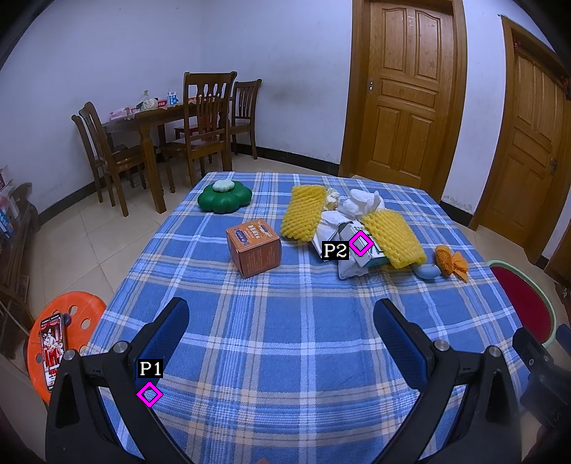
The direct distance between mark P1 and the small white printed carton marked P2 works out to 25.7 cm.
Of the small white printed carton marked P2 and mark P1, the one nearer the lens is mark P1.
